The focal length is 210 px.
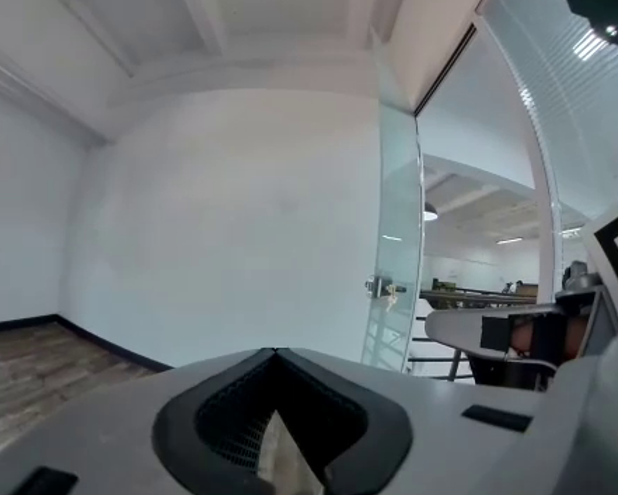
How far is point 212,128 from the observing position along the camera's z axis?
1.461 meters

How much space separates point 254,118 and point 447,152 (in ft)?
5.355

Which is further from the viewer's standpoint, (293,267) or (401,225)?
(293,267)

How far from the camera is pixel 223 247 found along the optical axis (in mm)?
1402

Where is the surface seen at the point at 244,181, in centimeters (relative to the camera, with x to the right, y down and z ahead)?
(-45.6, -48.2, 144.0)

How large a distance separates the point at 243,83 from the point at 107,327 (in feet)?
8.375

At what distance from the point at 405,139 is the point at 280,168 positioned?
83.1 cm

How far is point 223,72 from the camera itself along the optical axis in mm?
1552

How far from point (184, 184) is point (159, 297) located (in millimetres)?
923

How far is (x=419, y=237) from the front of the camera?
1.384 meters

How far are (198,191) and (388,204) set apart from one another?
133.7cm

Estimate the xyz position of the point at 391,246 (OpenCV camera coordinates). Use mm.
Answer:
(300, -5, 763)

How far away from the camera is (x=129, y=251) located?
1.364 metres

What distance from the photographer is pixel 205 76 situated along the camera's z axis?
5.039 feet

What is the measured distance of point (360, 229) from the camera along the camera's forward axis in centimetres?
144.5

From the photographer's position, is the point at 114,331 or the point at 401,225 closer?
the point at 401,225

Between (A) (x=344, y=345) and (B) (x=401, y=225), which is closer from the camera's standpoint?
(B) (x=401, y=225)

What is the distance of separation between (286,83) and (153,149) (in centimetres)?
130.4

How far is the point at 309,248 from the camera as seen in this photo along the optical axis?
142.4 cm

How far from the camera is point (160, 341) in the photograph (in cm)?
133.9

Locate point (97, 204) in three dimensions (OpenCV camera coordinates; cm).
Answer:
(-196.5, -42.0, 137.3)
